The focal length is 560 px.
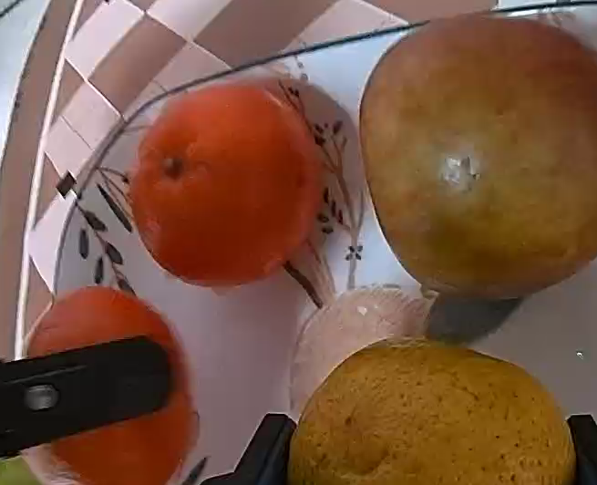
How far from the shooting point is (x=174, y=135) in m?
0.16

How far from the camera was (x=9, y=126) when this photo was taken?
35.2 centimetres

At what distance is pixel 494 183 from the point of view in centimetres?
9.9

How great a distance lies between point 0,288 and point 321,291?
0.24 m

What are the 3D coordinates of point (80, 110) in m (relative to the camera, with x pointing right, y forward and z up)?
(-0.126, 0.297, 0.074)

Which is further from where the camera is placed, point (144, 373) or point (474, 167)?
point (144, 373)

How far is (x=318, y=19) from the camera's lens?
0.21m

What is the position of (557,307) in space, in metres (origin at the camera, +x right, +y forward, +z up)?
(0.069, 0.138, -0.017)

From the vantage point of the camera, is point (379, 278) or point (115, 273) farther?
point (115, 273)

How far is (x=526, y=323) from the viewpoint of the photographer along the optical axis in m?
0.14

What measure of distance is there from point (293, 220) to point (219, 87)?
46 millimetres

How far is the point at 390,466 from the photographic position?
0.08 m

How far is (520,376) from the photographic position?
3.59 inches

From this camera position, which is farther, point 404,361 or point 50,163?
point 50,163

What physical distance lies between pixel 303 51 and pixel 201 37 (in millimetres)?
94

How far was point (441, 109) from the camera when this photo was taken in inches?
4.01

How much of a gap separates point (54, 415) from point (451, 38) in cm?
11.4

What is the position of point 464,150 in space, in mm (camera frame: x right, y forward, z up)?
(30, 100, 17)

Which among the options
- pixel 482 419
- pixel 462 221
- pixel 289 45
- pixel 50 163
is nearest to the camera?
pixel 482 419

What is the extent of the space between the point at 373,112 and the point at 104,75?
22.6 cm

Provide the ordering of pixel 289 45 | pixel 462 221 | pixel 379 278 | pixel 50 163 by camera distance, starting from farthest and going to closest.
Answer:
pixel 50 163 → pixel 289 45 → pixel 379 278 → pixel 462 221

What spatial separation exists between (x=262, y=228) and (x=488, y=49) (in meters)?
0.08

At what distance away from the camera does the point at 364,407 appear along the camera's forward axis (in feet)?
0.30
